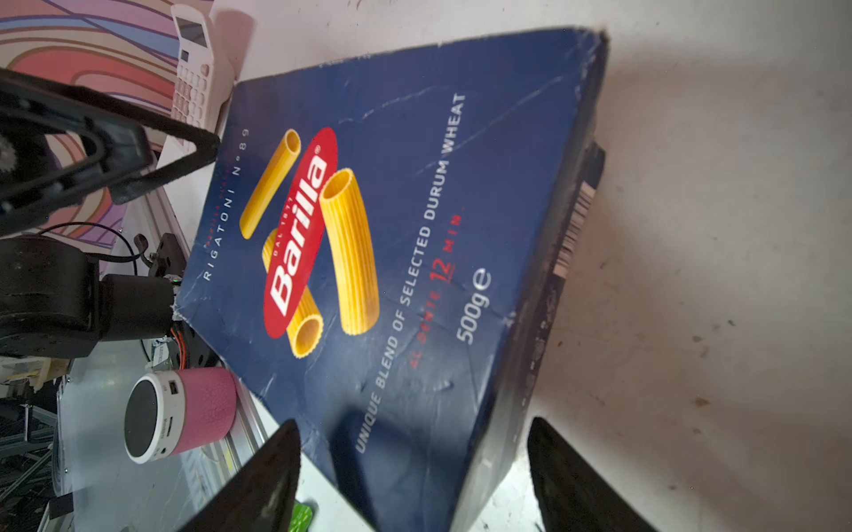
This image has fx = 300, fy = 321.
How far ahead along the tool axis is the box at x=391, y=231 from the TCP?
Along where the gripper points, the separation between its tips and the box at x=391, y=231 is 0.030 m.
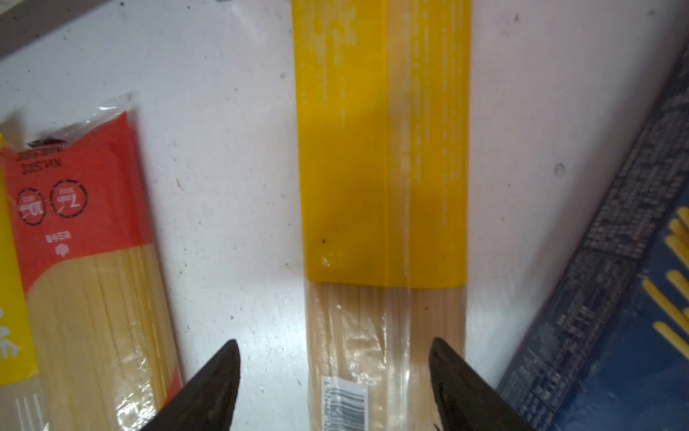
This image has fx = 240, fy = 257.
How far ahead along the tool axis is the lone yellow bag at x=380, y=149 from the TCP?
Along where the gripper points, the separation between its tips and the lone yellow bag at x=380, y=149 is 0.049 m.
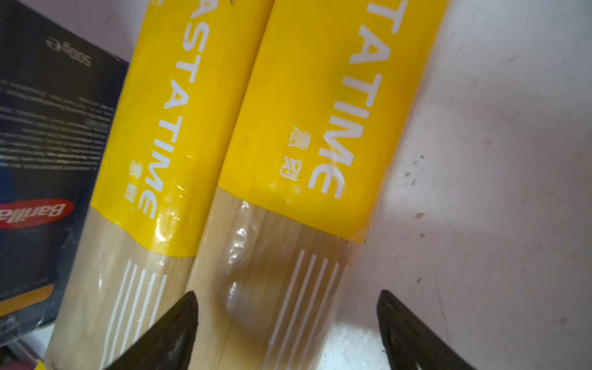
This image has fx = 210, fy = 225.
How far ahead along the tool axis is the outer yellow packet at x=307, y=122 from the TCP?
Along where the gripper points, the separation between its tips and the outer yellow packet at x=307, y=122 is 0.035 m.
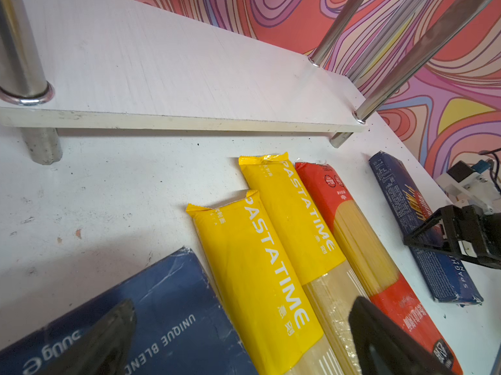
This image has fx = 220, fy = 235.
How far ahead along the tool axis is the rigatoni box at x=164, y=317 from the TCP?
Along where the gripper points, the separation between its tips and the rigatoni box at x=164, y=317 is 0.010 m.
